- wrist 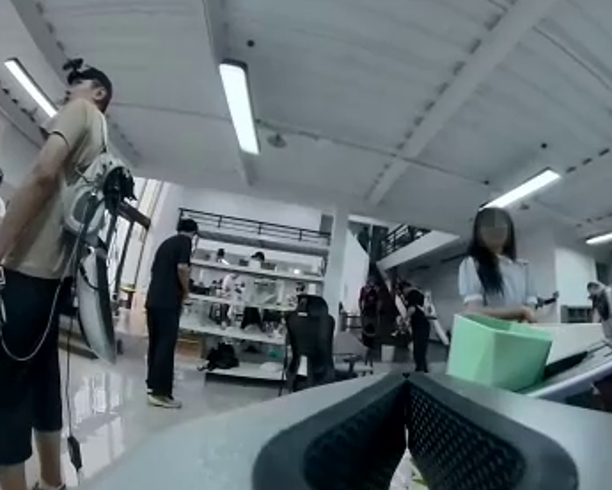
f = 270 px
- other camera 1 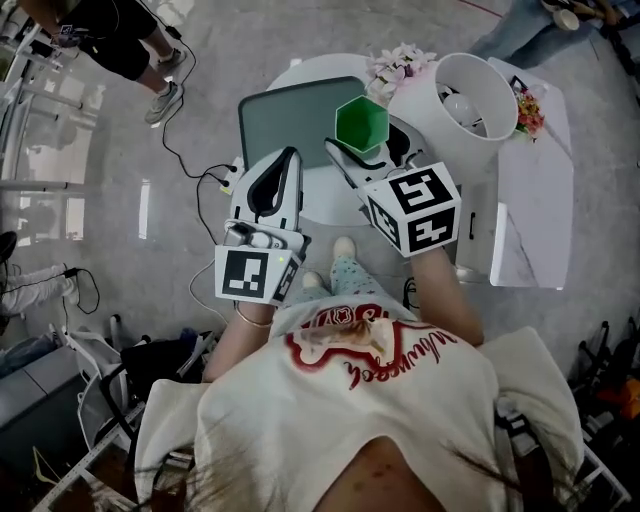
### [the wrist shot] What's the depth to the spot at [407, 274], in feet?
18.3 ft

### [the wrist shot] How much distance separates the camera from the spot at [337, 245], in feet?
13.1 ft

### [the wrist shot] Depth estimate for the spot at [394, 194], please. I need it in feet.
13.0 ft

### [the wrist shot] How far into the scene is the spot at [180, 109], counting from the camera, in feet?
9.7 ft

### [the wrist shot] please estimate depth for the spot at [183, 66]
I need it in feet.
7.6 ft

